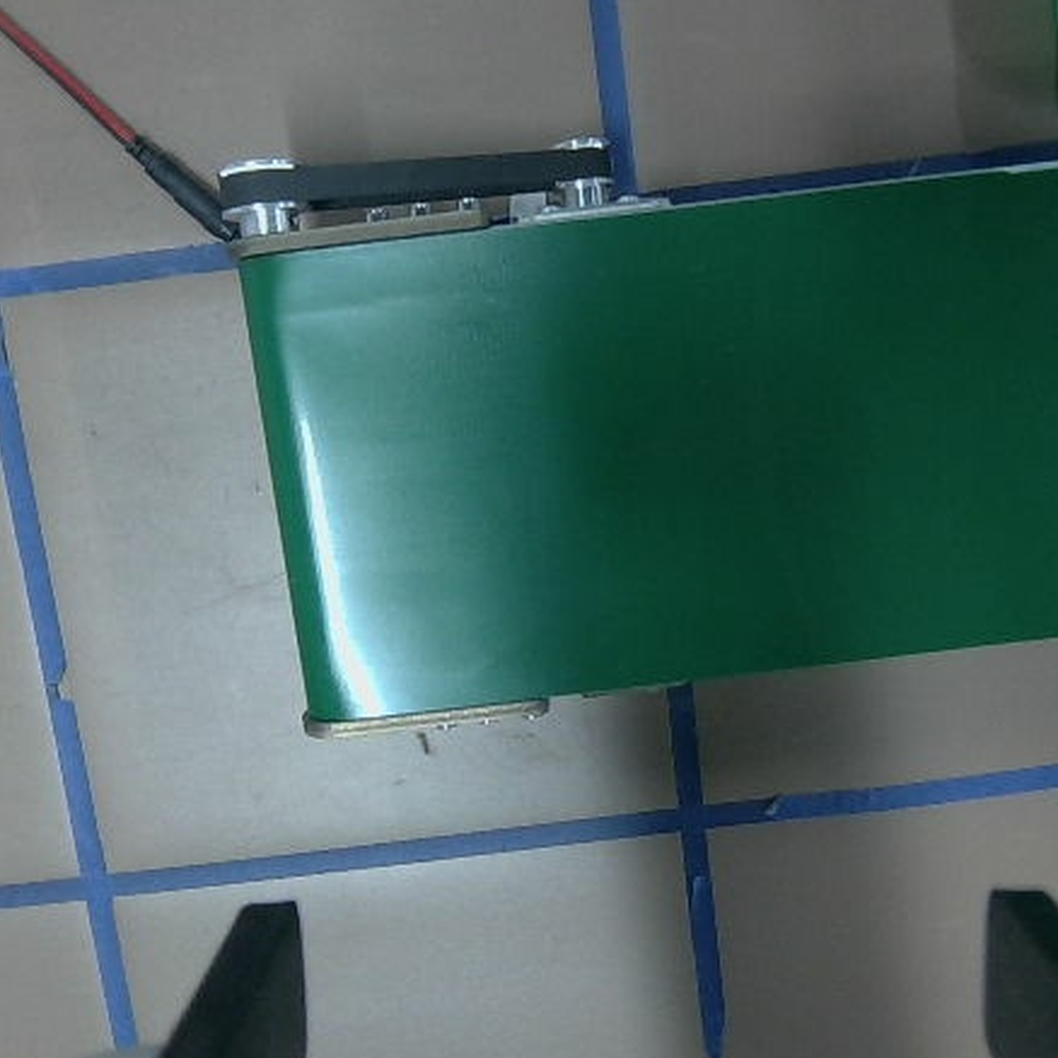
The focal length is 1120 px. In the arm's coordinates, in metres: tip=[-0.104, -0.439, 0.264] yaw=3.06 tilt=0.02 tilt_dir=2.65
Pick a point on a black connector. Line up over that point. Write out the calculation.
Black connector: at (184, 187)
Where the gripper would land: (581, 623)
Offset right in the image: about -0.137 m
Offset up in the image: about 0.149 m
Image right, in the arm's axes = (cos(yaw), sin(yaw)) = (cos(3.06), sin(3.06)) = (-0.997, 0.082)
Image up, in the arm's axes = (-sin(yaw), cos(yaw)) = (-0.082, -0.997)
Move = offset right * image right + offset up * image up = -0.137 * (-0.997, 0.082) + 0.149 * (-0.082, -0.997) = (0.124, -0.160) m
New position = tip + move = (-0.104, -0.439) + (0.124, -0.160) = (0.020, -0.599) m
Distance to move = sqrt(0.124^2 + (-0.160)^2) = 0.202 m
Lined up already (within 0.02 m)? 0.202 >= 0.02, so no
